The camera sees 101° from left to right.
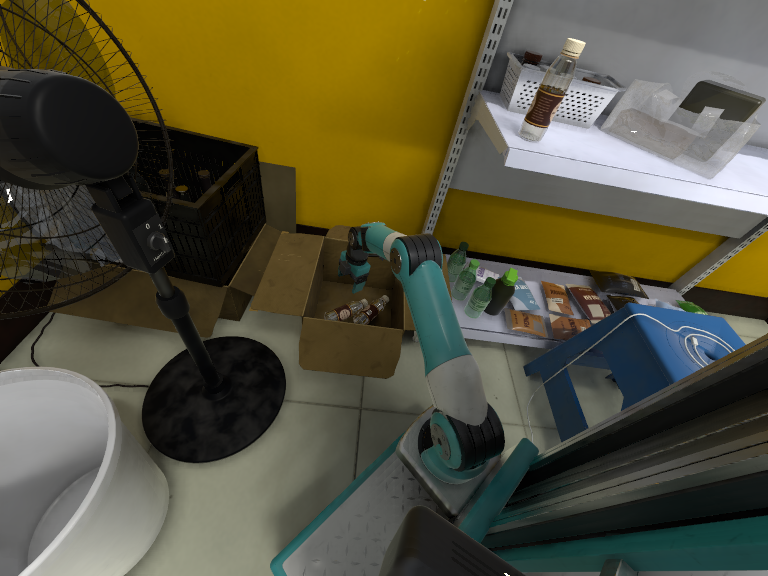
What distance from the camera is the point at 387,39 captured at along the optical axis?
2.812 ft

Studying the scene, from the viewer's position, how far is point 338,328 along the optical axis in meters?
0.904

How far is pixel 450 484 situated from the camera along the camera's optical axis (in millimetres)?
620

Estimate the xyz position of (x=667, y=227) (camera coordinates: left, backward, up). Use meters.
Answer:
(-1.132, -1.262, 0.242)

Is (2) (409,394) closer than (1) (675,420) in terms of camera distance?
No

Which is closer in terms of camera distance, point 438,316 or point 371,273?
point 438,316

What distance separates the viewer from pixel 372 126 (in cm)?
102.4

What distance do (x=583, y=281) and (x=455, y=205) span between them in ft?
2.249

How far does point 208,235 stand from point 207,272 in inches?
5.77

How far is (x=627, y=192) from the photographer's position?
3.658 ft

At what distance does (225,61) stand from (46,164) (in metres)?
0.746

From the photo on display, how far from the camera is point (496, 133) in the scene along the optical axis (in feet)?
2.349

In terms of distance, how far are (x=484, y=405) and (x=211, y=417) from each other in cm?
74.6

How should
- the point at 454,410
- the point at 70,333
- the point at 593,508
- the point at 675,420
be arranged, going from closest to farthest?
the point at 593,508, the point at 675,420, the point at 454,410, the point at 70,333

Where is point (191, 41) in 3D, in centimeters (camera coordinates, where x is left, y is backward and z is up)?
(53.5, -87.8, 68.5)

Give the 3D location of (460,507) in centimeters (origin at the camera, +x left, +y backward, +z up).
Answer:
(-14.5, -59.8, -41.6)

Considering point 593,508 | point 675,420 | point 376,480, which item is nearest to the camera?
point 593,508

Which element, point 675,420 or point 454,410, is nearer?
point 675,420

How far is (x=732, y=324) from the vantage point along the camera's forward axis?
5.186 feet

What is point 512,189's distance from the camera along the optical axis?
1.124m

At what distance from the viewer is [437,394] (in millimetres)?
571

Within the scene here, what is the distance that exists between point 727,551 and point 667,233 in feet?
4.800

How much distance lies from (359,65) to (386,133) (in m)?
0.202
